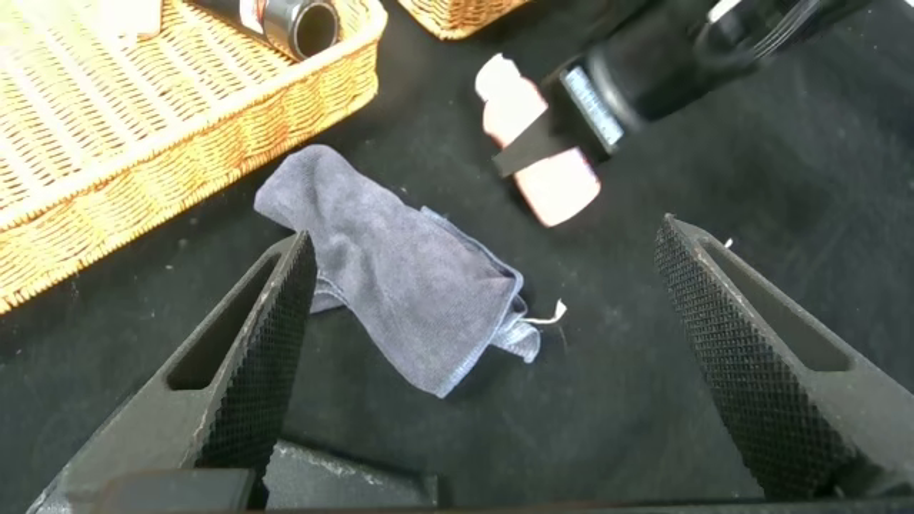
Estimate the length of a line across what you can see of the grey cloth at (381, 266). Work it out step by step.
Physical size: about 15.9 cm
Edges: (266, 182), (487, 344)
Size in pixels = sqrt((487 - 266)^2 + (344 - 182)^2) = 274 px
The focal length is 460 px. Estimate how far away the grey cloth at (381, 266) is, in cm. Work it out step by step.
Depth = focal length * physical size / size in pixels = 460 * 15.9 / 274 = 26.7 cm
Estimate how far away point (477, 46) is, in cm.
40.8
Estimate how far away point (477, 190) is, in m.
0.348
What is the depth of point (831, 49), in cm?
49.3
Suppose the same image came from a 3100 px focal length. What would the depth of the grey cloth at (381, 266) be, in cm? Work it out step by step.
Depth = focal length * physical size / size in pixels = 3100 * 15.9 / 274 = 179.9 cm
